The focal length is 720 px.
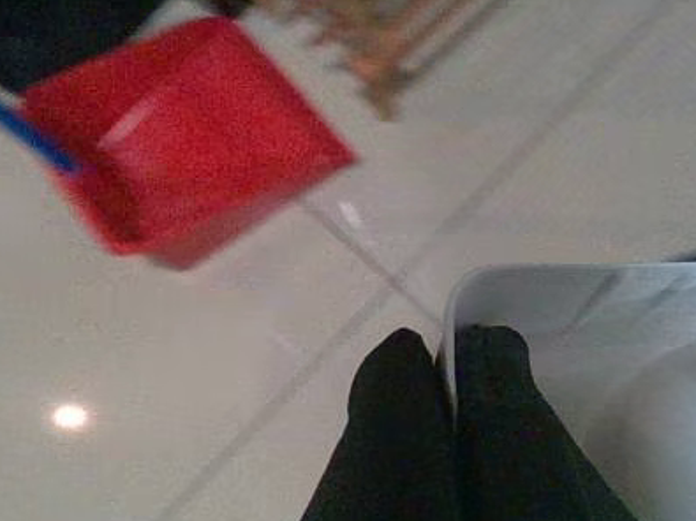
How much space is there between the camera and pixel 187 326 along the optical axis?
726mm

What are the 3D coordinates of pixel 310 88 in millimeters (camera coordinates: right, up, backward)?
(-38, 182, -783)

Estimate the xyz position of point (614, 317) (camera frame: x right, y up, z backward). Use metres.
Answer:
(0.044, -0.009, -0.116)

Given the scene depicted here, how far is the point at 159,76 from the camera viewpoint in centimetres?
81.0

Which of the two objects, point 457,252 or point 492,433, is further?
point 457,252

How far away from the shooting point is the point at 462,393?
0.077 meters

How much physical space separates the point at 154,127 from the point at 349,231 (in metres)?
0.258

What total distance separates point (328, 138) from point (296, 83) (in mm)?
82

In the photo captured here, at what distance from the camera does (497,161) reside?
2.332 ft

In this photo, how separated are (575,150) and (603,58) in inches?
4.13

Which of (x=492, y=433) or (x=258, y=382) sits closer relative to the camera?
(x=492, y=433)

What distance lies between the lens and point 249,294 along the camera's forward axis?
0.723 metres

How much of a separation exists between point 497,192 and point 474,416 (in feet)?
2.125

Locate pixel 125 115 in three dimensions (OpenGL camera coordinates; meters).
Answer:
(-0.242, 0.158, -0.811)

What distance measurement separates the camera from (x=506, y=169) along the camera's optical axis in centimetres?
70.6

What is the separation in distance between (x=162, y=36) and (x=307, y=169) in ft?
0.733

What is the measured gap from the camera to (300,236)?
0.731 metres

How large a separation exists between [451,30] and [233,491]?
51.8 centimetres

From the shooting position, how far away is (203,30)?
0.807 m

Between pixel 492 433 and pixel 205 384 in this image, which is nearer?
pixel 492 433

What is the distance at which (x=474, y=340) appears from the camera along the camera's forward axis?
0.087 meters
